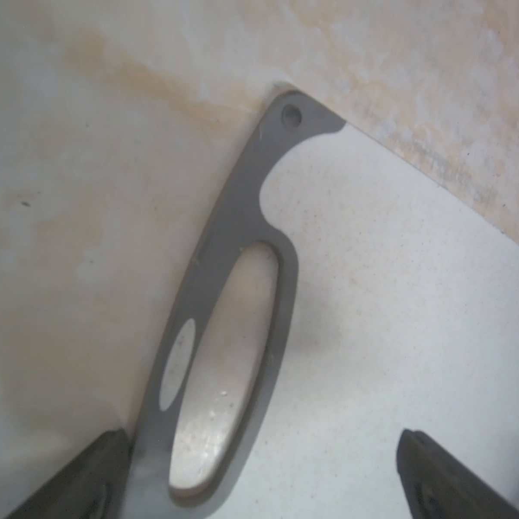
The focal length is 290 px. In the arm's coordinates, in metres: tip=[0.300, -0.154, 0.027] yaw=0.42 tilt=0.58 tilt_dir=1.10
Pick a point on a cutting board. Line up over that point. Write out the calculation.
Cutting board: at (427, 332)
Where the gripper would land: (238, 415)
Error right in the picture: about 0.102 m
Error up in the picture: about 0.015 m
Picture right, in the arm's axes = (cos(yaw), sin(yaw)) = (cos(0.42), sin(0.42)) = (0.913, 0.408)
Picture up, in the arm's axes = (-sin(yaw), cos(yaw)) = (-0.408, 0.913)
Move = error right * picture right + error up * picture up = 0.102 * (0.913, 0.408) + 0.015 * (-0.408, 0.913) = (0.087, 0.055) m
Target = tip + move = (0.300, -0.154) + (0.087, 0.055) = (0.387, -0.099) m
Distance to move = sqrt(0.087^2 + 0.055^2) = 0.103 m
Lined up before moving (within 0.02 m)? 0.103 >= 0.02, so no
